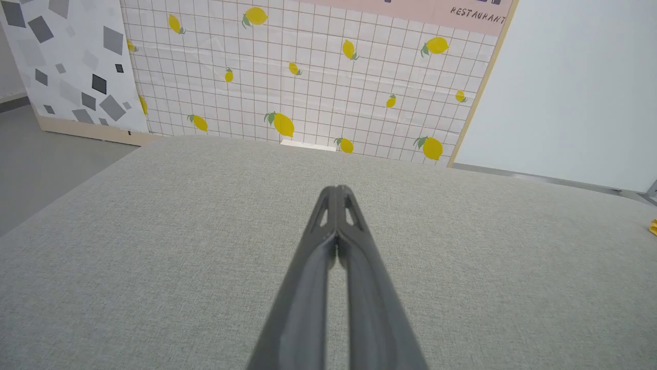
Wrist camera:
Question: Guess how far the spot at pixel 596,30 is from the lens. Measure in millimetres. Reply in plain English.
Answer: Depth: 868 mm.

Question: What distance is the spot at pixel 96,102 from the camera at? Measure in millimetres. Reply in plain English.
Answer: Maybe 968 mm.

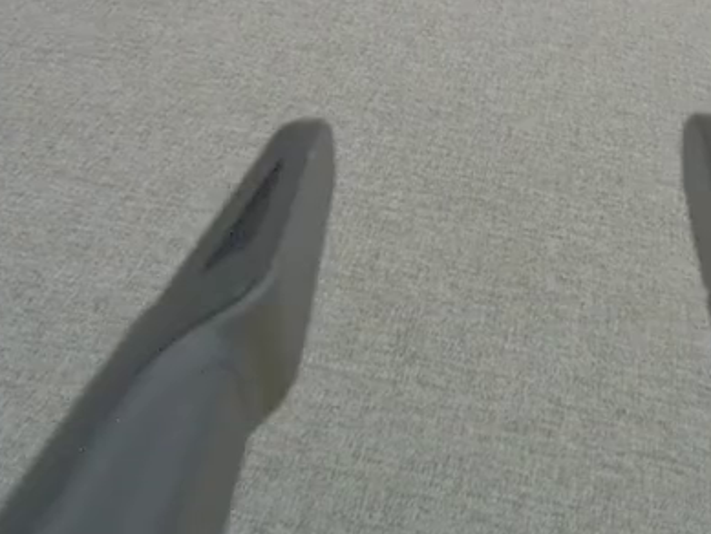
Question: Guess how far the spot at pixel 404,531 is from the lens. Measure in millimetres. Reply in plain English.
Answer: Depth: 218 mm.

Question: What distance is the spot at pixel 457,46 from the camera at? Measure in millimetres. Reply in plain English.
Answer: Maybe 341 mm.

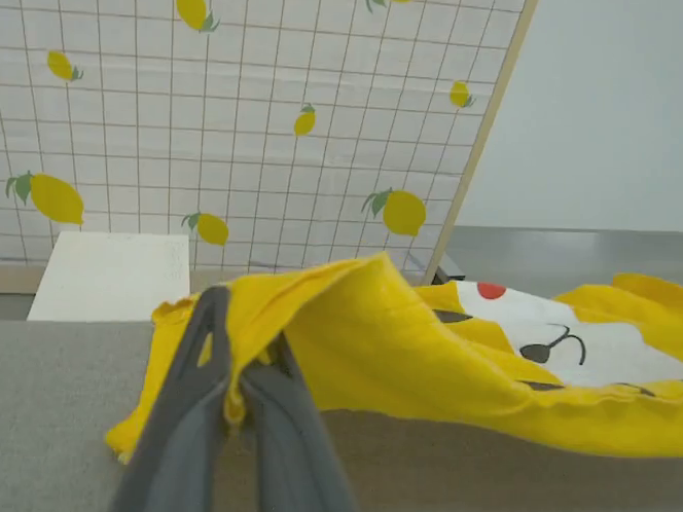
Question: Guess how far the spot at pixel 648,234 is from the lens. Measure in millimetres. Reply in plain English.
Answer: Depth: 1405 mm.

Question: What distance is the spot at pixel 42,205 from the camera at? Measure in millimetres. Reply in plain English.
Answer: Maybe 719 mm.

